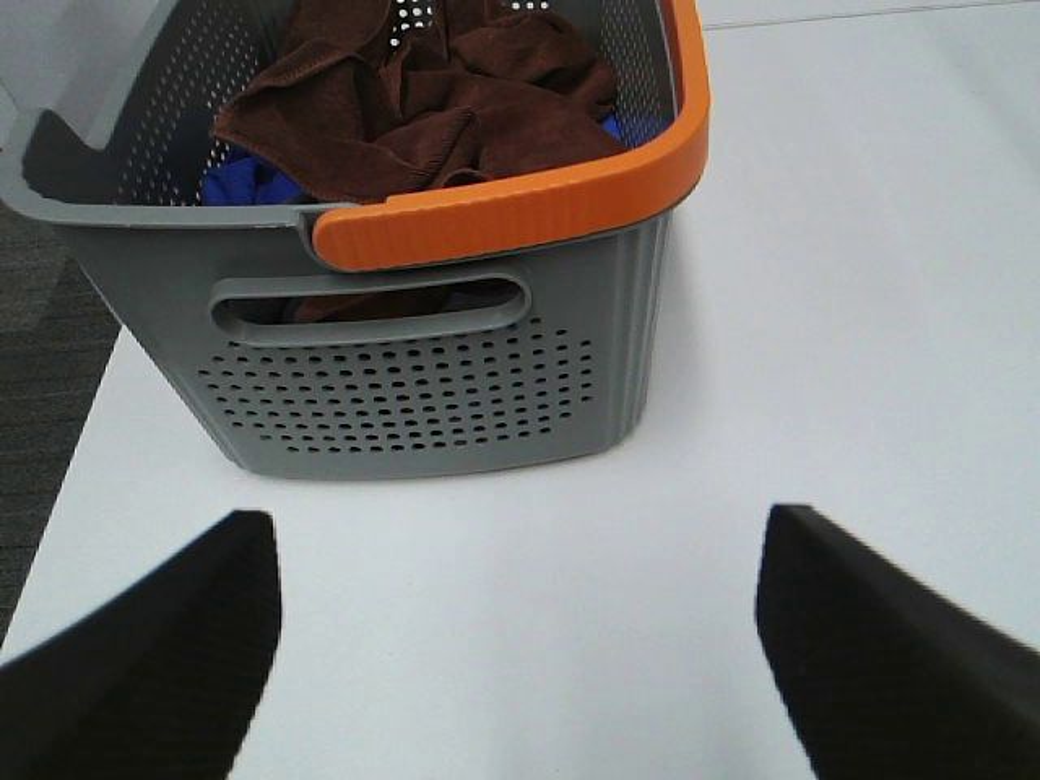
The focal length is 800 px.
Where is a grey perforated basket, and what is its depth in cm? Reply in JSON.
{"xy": [532, 377], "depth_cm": 35.4}
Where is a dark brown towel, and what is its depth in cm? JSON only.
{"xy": [493, 93], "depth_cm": 47.9}
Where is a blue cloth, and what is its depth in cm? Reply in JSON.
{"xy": [247, 179], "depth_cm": 46.0}
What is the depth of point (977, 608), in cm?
35.7
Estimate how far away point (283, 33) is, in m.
0.563
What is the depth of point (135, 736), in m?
0.078
